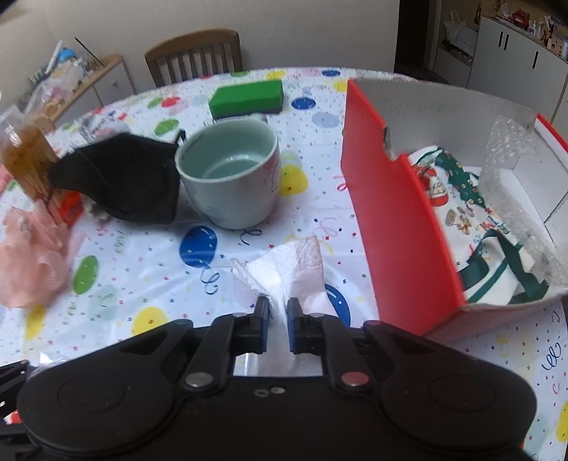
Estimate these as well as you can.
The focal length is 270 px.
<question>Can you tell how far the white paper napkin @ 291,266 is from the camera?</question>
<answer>Looks like 15.9 centimeters.</answer>
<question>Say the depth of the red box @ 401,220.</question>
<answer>Its depth is about 13.3 centimeters.</answer>
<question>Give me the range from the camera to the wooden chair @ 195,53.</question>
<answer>About 87.8 centimeters.</answer>
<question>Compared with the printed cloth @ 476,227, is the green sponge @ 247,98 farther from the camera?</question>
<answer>yes</answer>
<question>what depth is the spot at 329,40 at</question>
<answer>It's roughly 87.1 centimeters from the lens.</answer>
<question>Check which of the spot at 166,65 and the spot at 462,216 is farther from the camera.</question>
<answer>It's the spot at 166,65.</answer>
